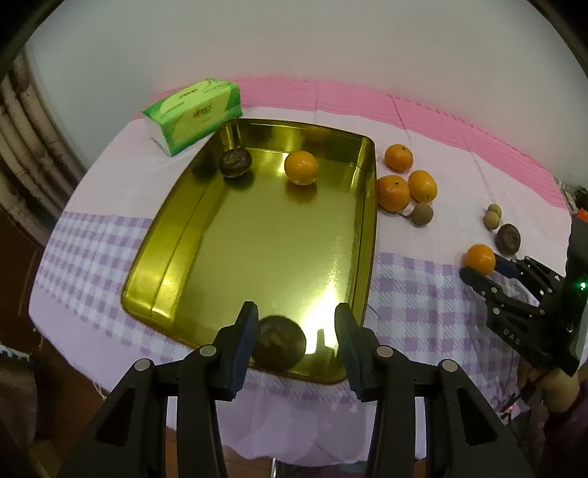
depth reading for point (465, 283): 19.1 centimeters
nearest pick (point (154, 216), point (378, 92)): Point (154, 216)
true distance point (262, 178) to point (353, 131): 16.3 centimeters
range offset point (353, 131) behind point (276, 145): 4.1 centimeters
